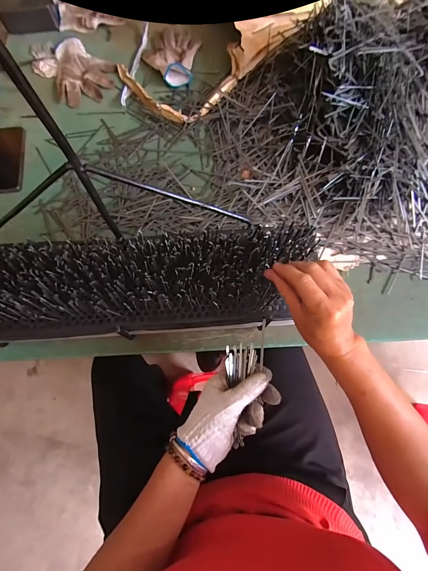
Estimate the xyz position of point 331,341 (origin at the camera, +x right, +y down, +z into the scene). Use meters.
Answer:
(0.128, 0.061, 0.296)

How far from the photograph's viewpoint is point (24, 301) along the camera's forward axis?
0.361 metres

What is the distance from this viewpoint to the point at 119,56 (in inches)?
26.53

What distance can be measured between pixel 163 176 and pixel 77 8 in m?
0.553

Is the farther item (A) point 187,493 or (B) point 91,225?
(B) point 91,225

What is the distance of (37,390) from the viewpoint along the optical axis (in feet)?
3.370

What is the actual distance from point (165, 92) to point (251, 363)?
2.166 feet

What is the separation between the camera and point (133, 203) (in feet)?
1.791

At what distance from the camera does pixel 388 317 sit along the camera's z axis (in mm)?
476

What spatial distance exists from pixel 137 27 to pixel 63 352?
0.818 m

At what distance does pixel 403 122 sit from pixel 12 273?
721 mm

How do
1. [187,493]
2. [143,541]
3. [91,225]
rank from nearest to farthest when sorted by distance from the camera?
[143,541], [187,493], [91,225]

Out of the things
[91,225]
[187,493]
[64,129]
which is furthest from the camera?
[64,129]

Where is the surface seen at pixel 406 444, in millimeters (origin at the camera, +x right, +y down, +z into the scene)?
(197, 163, 278)

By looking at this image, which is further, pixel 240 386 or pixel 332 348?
pixel 240 386

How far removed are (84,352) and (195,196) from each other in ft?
1.205

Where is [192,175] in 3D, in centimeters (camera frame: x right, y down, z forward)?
(-4.5, -23.3, 57.3)

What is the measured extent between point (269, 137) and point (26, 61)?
64.2 centimetres

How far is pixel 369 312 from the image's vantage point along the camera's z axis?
0.483 metres

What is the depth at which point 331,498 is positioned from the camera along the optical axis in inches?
15.44

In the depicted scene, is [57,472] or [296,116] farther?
[57,472]

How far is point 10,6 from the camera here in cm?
67.6

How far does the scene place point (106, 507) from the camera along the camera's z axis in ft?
1.503
